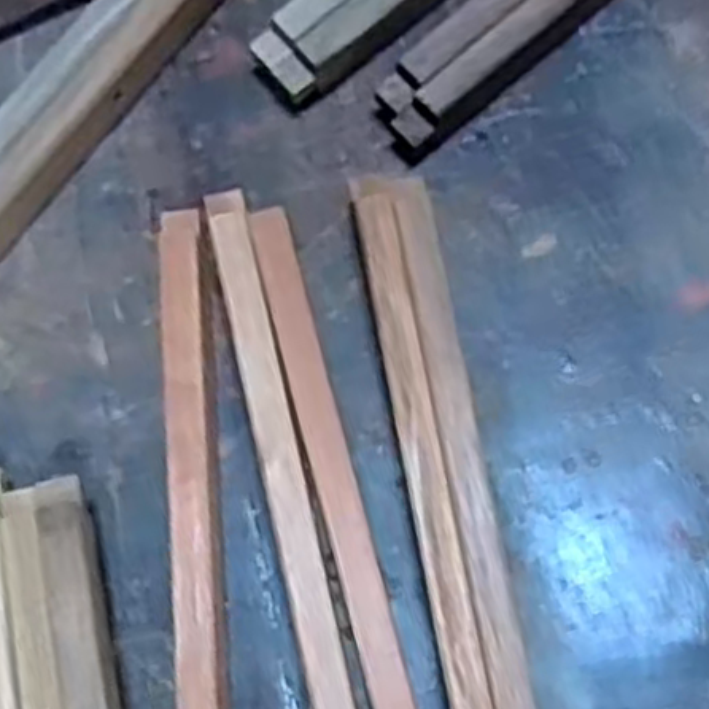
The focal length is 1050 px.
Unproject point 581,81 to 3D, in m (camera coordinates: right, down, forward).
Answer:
(0.131, -0.153, 0.627)

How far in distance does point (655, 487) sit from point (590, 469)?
0.115ft

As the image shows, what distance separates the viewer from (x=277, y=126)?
0.630m

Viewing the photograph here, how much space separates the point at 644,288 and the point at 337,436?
7.46 inches

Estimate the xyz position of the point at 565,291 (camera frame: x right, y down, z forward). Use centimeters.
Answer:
(11.6, -3.3, 58.3)

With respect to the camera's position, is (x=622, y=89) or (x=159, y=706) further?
(x=622, y=89)

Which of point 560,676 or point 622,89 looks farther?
point 622,89

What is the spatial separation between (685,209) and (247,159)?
246mm

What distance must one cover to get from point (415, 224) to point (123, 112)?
0.634 ft

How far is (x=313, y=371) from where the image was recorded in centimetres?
54.6

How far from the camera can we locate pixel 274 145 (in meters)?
0.625

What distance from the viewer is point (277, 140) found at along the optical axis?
0.627 m

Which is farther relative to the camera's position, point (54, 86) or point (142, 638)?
point (54, 86)

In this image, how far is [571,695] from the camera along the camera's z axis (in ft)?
1.636

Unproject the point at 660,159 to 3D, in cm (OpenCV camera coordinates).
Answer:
(17.2, -10.7, 60.4)

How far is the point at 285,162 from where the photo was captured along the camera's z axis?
2.037ft

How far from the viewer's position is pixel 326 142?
24.57 inches

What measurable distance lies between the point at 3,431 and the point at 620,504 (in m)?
0.328

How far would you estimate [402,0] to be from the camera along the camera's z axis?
62.6 centimetres

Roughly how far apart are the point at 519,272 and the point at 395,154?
9.9 cm

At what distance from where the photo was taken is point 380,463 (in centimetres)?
54.7
